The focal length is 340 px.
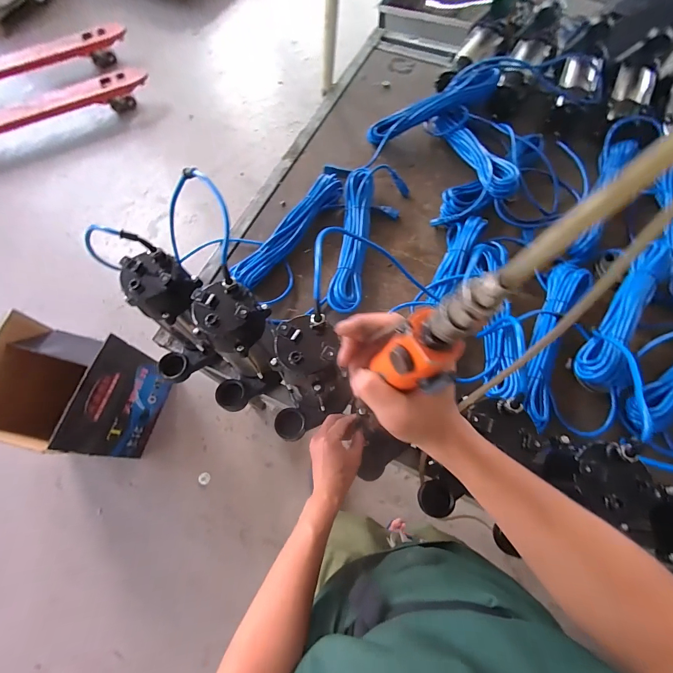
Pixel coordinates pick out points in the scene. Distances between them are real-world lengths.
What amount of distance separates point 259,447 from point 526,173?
1.277m

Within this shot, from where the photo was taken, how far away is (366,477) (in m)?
0.580

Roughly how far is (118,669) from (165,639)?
7.85 inches

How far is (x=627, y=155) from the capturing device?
2.636 feet

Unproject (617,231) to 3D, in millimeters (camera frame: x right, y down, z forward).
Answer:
(667, -250, 812)

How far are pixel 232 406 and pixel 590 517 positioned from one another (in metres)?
0.538

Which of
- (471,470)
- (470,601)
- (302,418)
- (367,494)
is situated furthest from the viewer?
(367,494)

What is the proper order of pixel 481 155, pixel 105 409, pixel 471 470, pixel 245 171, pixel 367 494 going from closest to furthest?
pixel 471 470 → pixel 481 155 → pixel 105 409 → pixel 367 494 → pixel 245 171

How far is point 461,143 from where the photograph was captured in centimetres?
85.6

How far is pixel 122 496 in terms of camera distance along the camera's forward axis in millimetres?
1340

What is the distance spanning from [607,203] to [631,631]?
312 mm

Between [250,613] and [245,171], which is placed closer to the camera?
[250,613]

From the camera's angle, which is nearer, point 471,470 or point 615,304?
point 471,470

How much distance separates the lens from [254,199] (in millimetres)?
856

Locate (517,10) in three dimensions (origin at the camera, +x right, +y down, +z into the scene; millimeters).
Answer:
(599, -1077, 1131)

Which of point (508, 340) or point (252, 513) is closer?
point (508, 340)

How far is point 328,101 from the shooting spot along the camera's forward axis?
985mm

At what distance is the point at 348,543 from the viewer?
21.95 inches

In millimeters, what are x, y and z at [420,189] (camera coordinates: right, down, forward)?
(213, -374, 869)

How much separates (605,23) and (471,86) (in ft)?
1.294

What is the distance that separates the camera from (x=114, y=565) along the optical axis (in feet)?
4.290

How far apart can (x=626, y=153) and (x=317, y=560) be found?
106.8 centimetres

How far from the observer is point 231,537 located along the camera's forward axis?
130.2 centimetres
